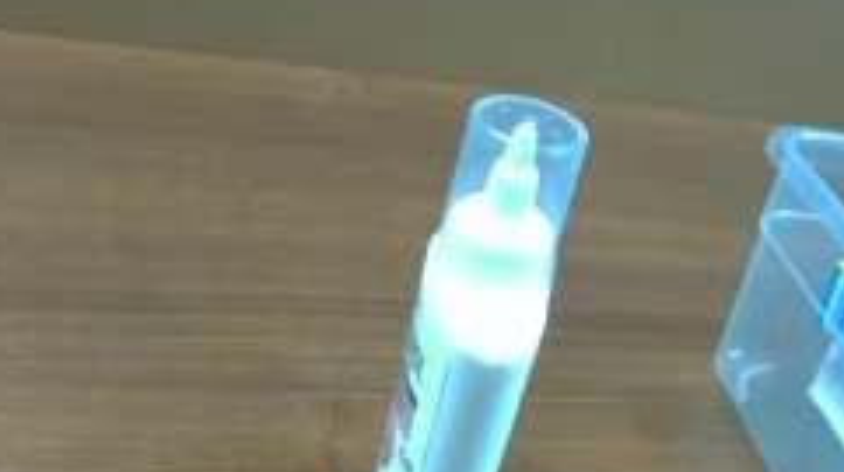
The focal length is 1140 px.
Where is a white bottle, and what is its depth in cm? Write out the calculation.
Pixel: (492, 256)
Edge pixels: (411, 333), (530, 361)
Span in pixels = sqrt((530 - 411)^2 + (361 - 333)^2) = 122 px
Real span ≈ 3.0 cm
Distance = focal length * real span / span in pixels = 1140 * 3.0 / 122 = 28.0 cm
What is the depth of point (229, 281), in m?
0.429
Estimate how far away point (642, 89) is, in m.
0.656
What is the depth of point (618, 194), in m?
0.557
